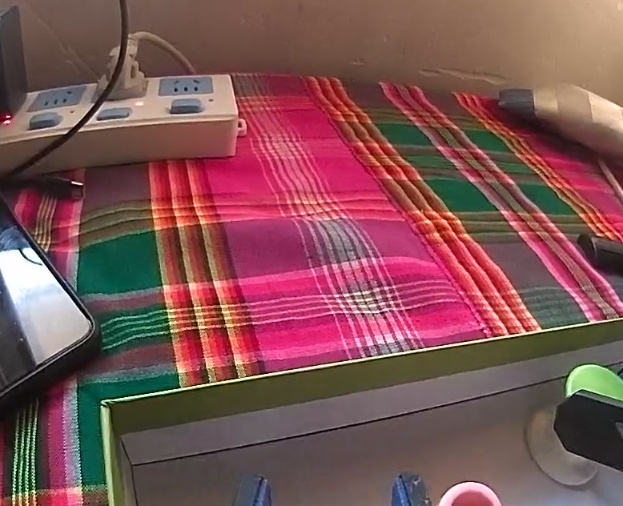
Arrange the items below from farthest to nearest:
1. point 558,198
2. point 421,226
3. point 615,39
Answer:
point 615,39 > point 558,198 > point 421,226

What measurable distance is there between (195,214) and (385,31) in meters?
0.300

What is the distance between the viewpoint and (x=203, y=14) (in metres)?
0.377

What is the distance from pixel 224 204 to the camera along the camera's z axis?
241 millimetres

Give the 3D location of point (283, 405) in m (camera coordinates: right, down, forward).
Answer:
(-0.008, 0.042, 0.133)

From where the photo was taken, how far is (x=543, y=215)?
0.966 ft

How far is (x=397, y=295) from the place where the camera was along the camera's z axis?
208 mm

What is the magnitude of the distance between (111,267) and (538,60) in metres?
0.483

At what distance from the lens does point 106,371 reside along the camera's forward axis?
0.156 metres

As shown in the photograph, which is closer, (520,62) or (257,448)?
(257,448)

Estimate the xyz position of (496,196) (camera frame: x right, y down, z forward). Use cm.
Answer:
(11.6, -4.0, 29.9)

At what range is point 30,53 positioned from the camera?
34.4 centimetres

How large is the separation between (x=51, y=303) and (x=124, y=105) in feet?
0.481

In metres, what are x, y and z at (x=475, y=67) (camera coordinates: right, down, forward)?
(0.163, -0.199, 0.468)

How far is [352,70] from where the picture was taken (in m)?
0.444

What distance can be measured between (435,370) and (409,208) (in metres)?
0.136

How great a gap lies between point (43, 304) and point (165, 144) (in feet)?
0.415

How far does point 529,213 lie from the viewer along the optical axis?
0.293 meters

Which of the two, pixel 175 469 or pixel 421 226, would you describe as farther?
pixel 421 226

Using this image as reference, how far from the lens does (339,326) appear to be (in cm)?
18.7

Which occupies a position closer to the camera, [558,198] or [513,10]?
[558,198]

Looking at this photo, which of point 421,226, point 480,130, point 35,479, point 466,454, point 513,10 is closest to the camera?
point 35,479

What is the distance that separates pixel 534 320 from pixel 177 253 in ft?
0.538
